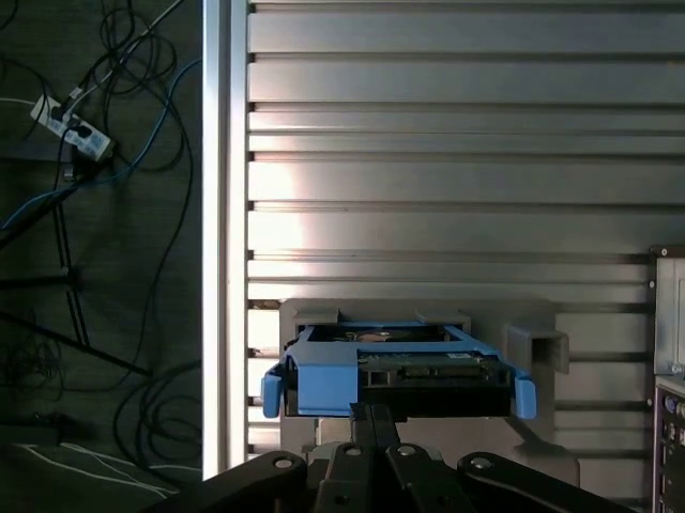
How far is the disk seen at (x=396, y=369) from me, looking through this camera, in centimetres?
18.8 centimetres
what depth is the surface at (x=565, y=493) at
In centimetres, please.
9.2 centimetres
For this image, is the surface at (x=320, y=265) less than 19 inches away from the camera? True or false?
true
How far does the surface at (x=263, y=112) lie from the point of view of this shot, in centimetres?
34.0 centimetres
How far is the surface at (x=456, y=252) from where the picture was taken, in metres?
0.340 metres
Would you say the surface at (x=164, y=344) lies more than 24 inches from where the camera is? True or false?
true
